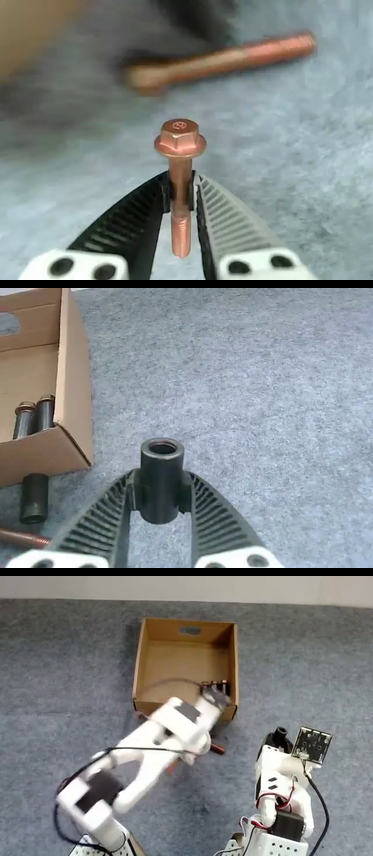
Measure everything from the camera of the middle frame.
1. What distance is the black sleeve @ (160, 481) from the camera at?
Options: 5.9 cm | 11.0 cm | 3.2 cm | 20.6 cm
11.0 cm
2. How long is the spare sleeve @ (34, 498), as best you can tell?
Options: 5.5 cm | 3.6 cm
3.6 cm
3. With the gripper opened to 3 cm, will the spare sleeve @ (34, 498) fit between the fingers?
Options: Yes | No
Yes
